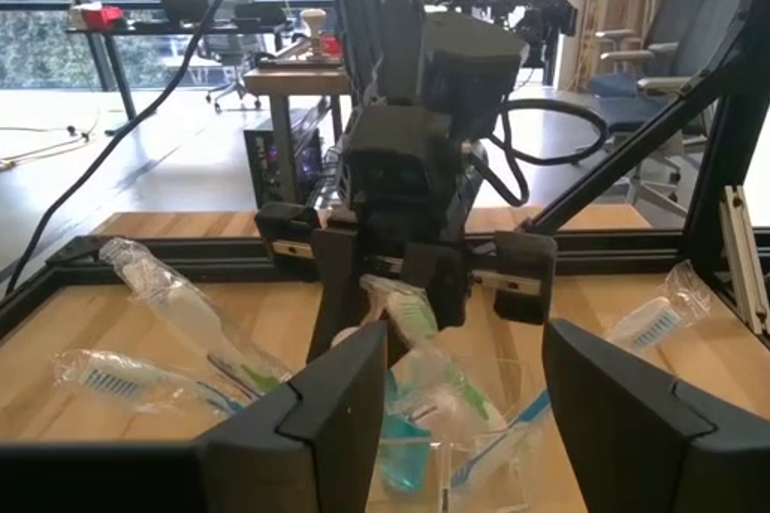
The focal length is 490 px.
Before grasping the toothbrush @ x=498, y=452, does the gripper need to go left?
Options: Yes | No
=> No
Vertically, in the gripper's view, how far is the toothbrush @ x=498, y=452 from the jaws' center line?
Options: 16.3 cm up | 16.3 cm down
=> 16.3 cm down
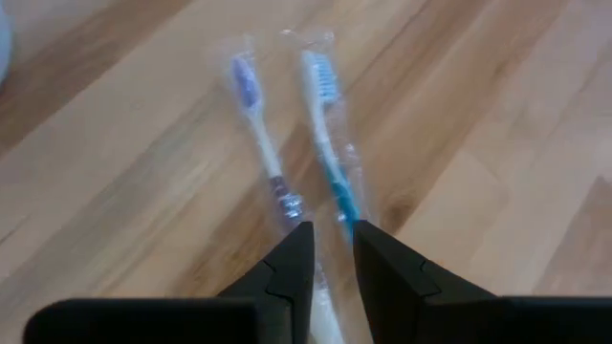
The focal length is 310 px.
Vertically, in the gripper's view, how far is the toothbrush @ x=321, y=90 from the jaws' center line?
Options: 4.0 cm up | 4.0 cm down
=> 4.0 cm up
